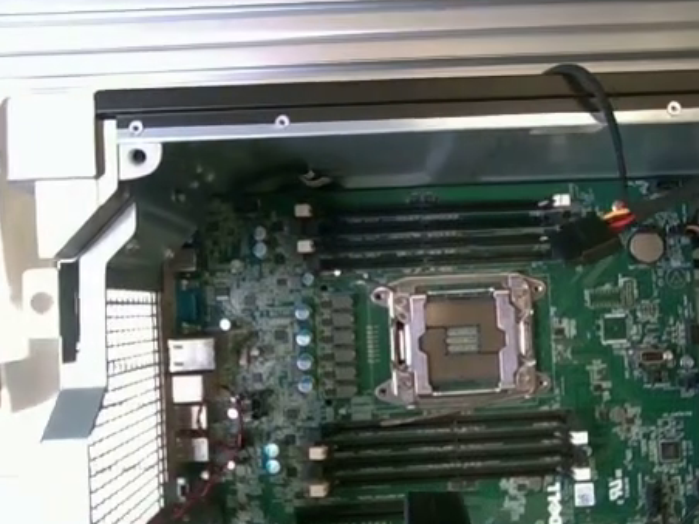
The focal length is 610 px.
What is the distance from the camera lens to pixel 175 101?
0.217 m

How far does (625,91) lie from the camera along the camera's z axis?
21.2 centimetres

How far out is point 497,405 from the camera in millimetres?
353

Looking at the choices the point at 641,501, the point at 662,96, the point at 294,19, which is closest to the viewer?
the point at 662,96

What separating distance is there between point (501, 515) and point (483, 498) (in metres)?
0.015

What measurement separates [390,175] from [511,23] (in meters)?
0.134

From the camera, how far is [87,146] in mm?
217

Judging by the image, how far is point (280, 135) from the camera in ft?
0.708

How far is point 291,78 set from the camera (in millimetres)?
391

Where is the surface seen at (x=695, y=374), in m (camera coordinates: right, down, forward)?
(0.207, 0.068, 0.349)

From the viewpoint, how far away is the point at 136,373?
0.293 metres

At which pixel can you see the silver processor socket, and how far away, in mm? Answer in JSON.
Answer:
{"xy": [455, 340], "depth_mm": 357}

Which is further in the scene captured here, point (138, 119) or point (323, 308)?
point (323, 308)

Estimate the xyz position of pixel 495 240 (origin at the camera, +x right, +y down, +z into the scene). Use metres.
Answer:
(0.088, -0.013, 0.360)

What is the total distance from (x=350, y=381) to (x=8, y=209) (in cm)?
22.9

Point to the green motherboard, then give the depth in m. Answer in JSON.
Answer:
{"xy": [622, 367], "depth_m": 0.353}

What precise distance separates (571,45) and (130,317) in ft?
1.014

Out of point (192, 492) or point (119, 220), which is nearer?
point (119, 220)

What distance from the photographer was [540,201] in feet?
1.176
